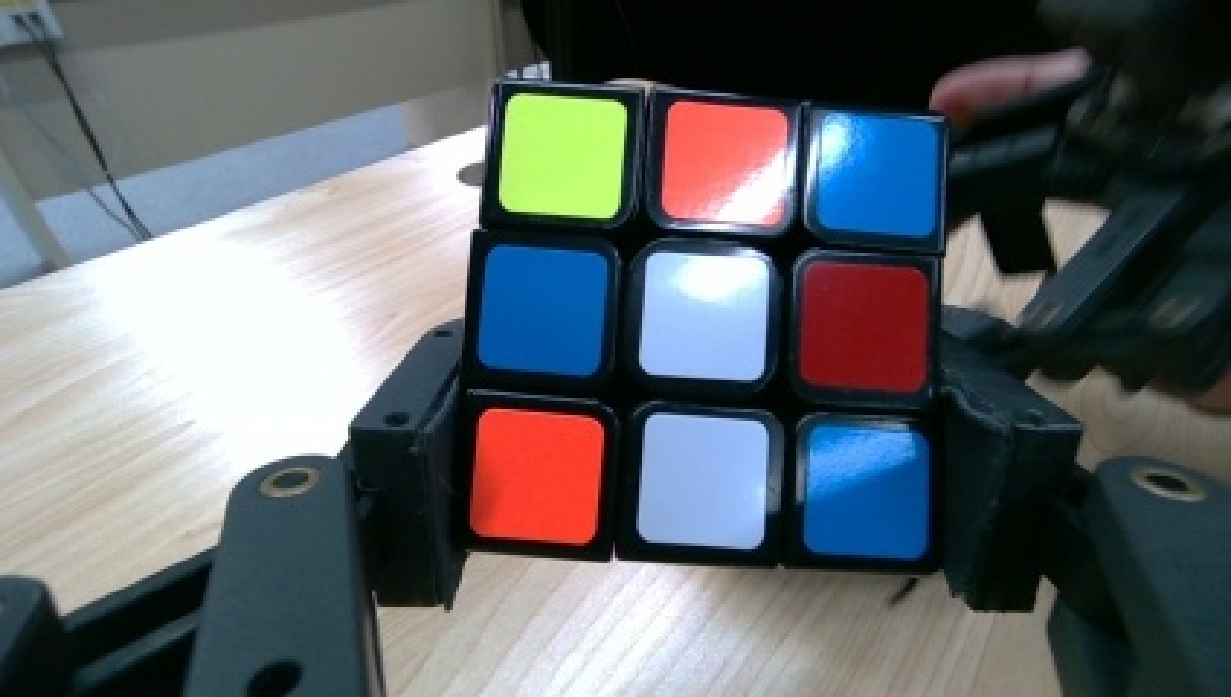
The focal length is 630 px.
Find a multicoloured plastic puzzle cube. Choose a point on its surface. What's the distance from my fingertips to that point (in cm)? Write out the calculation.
Where the fingertips would meet: pixel (671, 359), depth: about 11.2 cm
Multicoloured plastic puzzle cube: pixel (704, 297), depth: about 8.5 cm
Ahead = object depth - fingertip depth = 8.5 - 11.2 = -2.7 cm
Right of the fingertips: about 0.2 cm
Down from the fingertips: about -0.9 cm
Straight-line distance = sqrt(ahead^2 + right^2 + down^2) = sqrt((-2.7)^2 + 0.2^2 + (-0.9)^2) = 2.9 cm
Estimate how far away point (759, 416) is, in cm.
8.2
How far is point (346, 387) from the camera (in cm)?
27.3
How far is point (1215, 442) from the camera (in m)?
0.241
